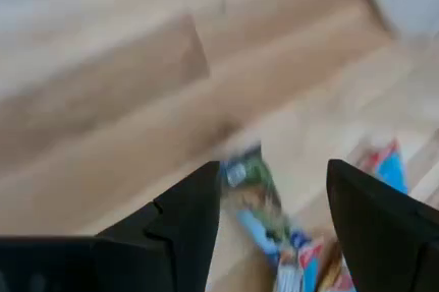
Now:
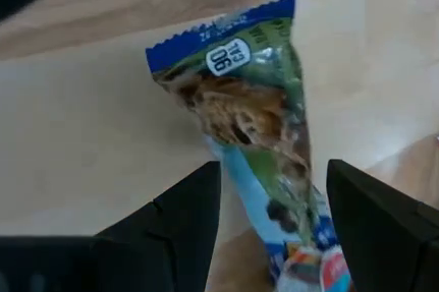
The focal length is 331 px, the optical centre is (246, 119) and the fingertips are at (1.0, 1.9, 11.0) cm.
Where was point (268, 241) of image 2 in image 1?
[268, 253]
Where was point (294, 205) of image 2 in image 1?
[279, 229]
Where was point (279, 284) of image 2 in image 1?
[278, 275]
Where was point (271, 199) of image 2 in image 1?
[266, 229]
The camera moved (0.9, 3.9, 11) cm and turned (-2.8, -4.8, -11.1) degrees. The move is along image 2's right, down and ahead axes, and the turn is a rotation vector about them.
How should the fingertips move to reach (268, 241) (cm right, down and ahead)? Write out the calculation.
Same point in image 1: (268, 253)
Lens distortion: small
With the camera's turn undone = (268, 253) rotated by (2.8, 4.8, 11.1) degrees = (271, 240)
Shift in x = 271 - 268 = 3 px, too small to triangulate
Depth by eye: about 13.3 cm
Right of the camera = (x - centre x) * depth / focal length = (268 - 246) * 13.3 / 331 = 0.9 cm
Down from the camera = (y - centre y) * depth / focal length = (241 - 119) * 13.3 / 331 = 4.9 cm
Offset = (right, down, depth) - fingertips = (0.9, 4.9, 13.3) - (1.0, 1.9, 11.0) = (-0.1, 3.0, 2.3) cm
Between the fingers? no
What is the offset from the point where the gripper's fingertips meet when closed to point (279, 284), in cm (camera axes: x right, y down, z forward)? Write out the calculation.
Same point in image 1: (278, 275)
Lens distortion: small
With the camera's turn undone = (278, 275) rotated by (2.8, 4.8, 11.1) degrees = (276, 263)
Shift in y = 263 - 284 = -21 px
Pixels from centre = 263 - 119 = 144 px
Depth = (focal length * move down - pixels from centre * move ahead) / shift = (331 * 3.9 - 144 * 11) / (-21) = (1290.9 - 1584) / (-21) = -293.1 / (-21) = 14.0 cm
Right of the camera = (x - centre x) * depth / focal length = (279 - 246) * 14.0 / 331 = 1.4 cm
Down from the camera = (y - centre y) * depth / focal length = (284 - 119) * 14.0 / 331 = 7.0 cm
Offset = (right, down, depth) - fingertips = (1.4, 7.0, 14.0) - (1.0, 1.9, 11.0) = (0.4, 5.1, 3.0) cm
Between the fingers? no
